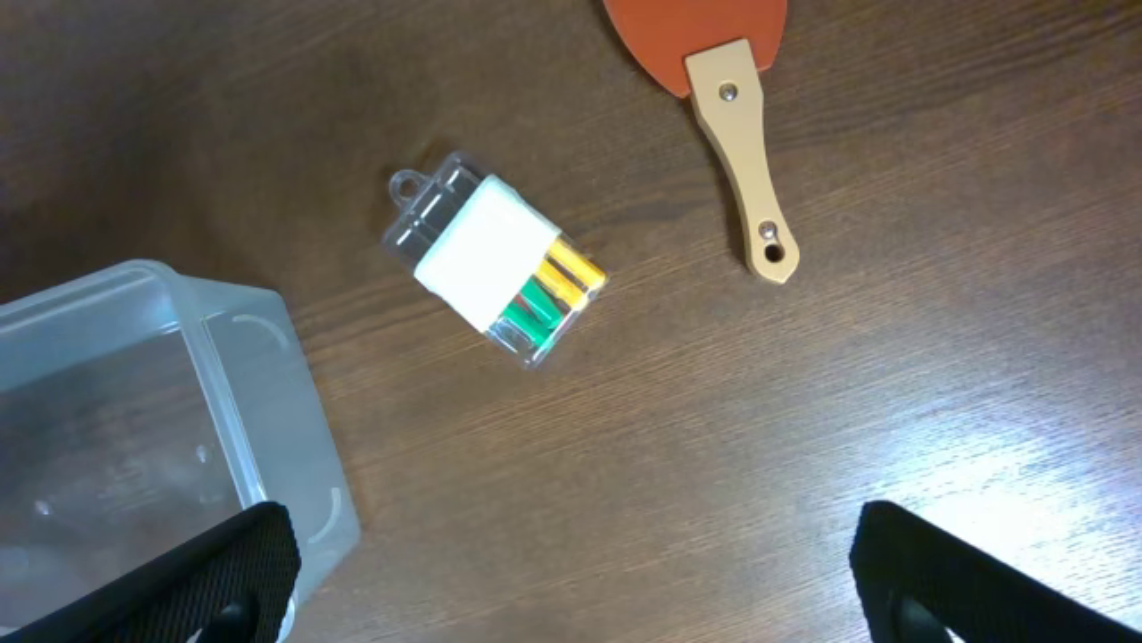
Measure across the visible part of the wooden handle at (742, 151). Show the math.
True size ≈ 13.0 cm
Edges: (714, 48), (779, 282)
Size in pixels = √((779 − 714)² + (282 − 48)²) = 243 px
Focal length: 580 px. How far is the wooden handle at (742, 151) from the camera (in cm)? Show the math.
Depth = focal length × true size ÷ size in pixels = 580 × 13.0 ÷ 243 = 31.0 cm
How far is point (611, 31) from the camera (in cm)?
33.0
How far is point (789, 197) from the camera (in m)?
0.322
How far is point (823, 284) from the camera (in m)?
0.321
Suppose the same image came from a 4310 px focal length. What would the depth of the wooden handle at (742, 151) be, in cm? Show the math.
Depth = focal length × true size ÷ size in pixels = 4310 × 13.0 ÷ 243 = 230.6 cm
